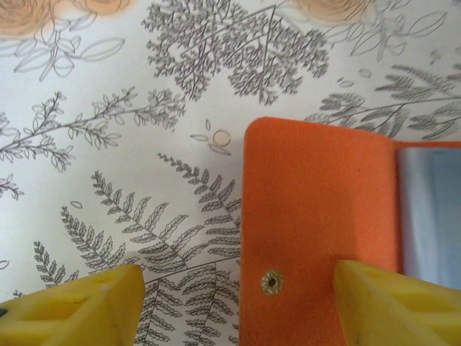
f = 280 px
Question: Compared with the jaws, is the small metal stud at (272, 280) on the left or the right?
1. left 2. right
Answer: 2

